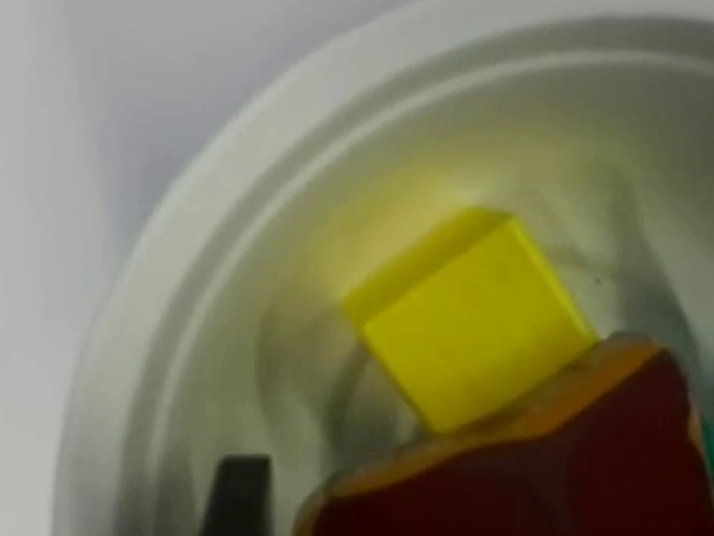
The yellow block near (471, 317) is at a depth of 7 inches.
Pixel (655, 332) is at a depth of 8 inches.
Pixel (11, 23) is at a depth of 8 inches.
